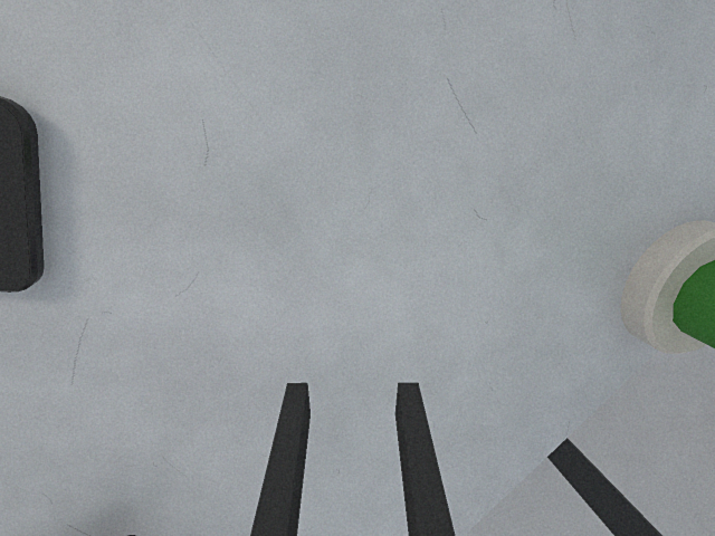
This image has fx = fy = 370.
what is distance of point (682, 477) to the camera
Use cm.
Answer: Around 191.3cm
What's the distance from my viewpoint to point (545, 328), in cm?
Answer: Around 24.4cm
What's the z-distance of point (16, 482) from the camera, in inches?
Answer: Around 7.7in
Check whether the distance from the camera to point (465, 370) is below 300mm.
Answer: Yes
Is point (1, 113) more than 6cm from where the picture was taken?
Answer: Yes
